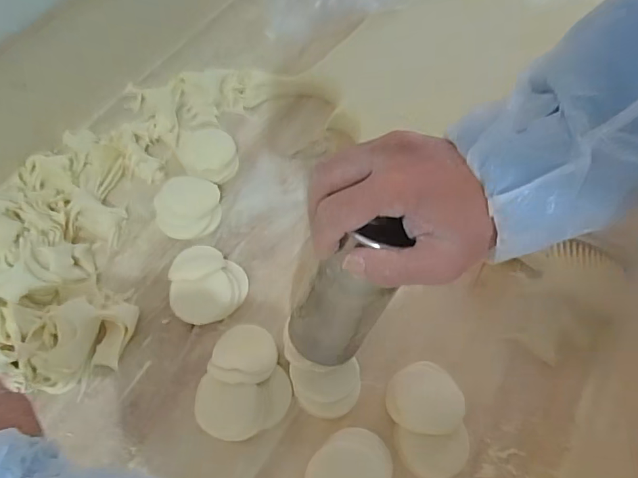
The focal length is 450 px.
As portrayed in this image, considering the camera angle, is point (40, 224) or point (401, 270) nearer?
point (401, 270)

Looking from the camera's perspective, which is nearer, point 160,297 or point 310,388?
point 310,388

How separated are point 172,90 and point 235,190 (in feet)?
0.555

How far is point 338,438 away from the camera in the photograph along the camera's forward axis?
1.182ft

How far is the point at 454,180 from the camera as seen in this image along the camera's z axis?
23.1cm

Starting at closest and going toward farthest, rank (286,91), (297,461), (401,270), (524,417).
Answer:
(401,270) < (297,461) < (524,417) < (286,91)

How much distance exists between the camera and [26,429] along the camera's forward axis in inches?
7.80

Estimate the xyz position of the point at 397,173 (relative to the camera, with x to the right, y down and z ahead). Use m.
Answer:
(0.039, -0.033, 0.231)

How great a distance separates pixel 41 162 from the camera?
48.0 centimetres

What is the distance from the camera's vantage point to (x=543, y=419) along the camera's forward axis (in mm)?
411

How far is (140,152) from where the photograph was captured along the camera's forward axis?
1.644ft

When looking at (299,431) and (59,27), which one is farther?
(59,27)

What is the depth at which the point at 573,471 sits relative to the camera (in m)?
0.382

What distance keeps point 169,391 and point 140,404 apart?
27mm

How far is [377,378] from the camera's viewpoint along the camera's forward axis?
413 millimetres

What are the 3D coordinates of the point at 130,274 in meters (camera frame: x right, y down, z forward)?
(-0.189, 0.036, 0.438)

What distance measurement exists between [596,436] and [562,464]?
3.9cm

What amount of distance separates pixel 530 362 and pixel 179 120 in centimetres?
46.8

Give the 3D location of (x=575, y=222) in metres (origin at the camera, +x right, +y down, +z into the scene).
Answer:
(0.125, -0.008, 0.227)

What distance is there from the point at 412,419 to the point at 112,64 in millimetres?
519

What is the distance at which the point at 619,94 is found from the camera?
222 mm

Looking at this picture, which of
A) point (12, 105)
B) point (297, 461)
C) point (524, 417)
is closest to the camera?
point (297, 461)

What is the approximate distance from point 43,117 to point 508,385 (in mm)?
566
